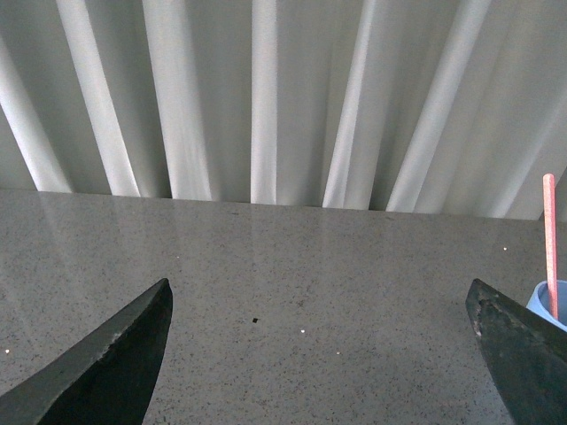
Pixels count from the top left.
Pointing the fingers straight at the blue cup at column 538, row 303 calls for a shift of 23.2 cm right and 16.6 cm down.
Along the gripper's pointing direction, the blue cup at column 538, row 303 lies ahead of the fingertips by 16.8 cm.
